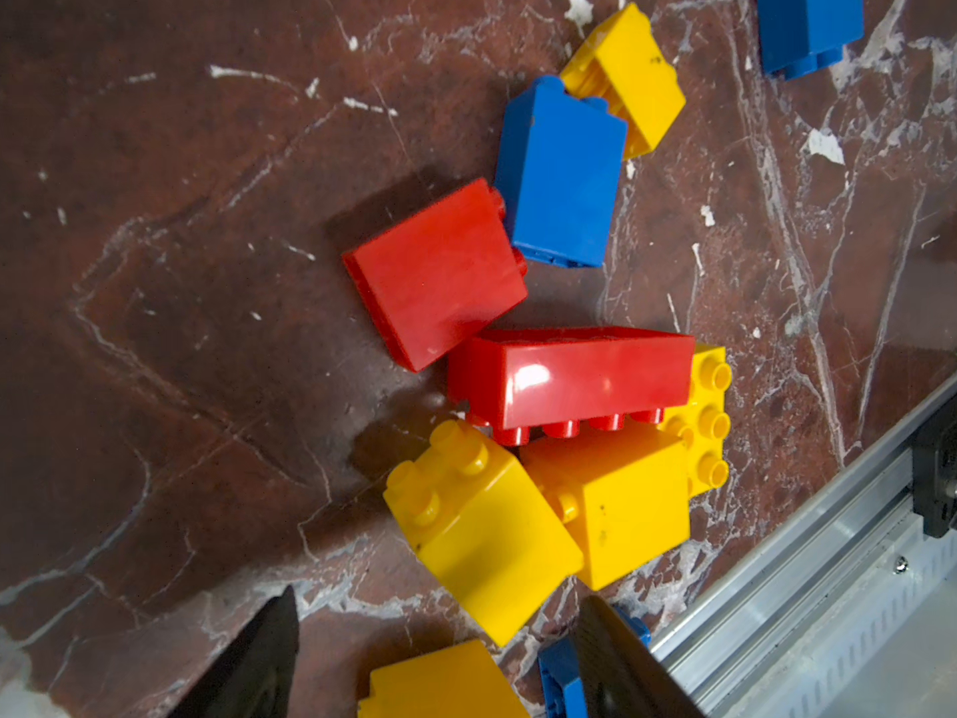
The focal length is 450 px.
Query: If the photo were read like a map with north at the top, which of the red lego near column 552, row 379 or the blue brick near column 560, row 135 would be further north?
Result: the blue brick
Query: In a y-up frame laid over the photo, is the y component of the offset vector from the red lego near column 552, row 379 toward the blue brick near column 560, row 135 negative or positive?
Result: positive
